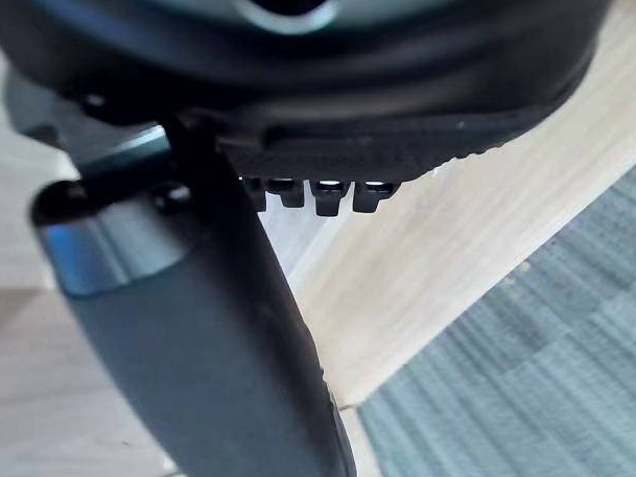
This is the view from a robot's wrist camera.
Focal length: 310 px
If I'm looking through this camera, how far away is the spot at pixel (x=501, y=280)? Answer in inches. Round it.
22 in.

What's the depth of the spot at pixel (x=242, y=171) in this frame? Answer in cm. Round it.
8 cm.

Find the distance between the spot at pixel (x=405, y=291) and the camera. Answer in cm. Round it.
66 cm.

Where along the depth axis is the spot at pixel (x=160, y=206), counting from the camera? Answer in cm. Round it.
4 cm.

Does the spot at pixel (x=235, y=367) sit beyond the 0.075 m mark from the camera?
No.

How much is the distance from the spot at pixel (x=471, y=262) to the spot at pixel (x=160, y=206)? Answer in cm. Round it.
59 cm.

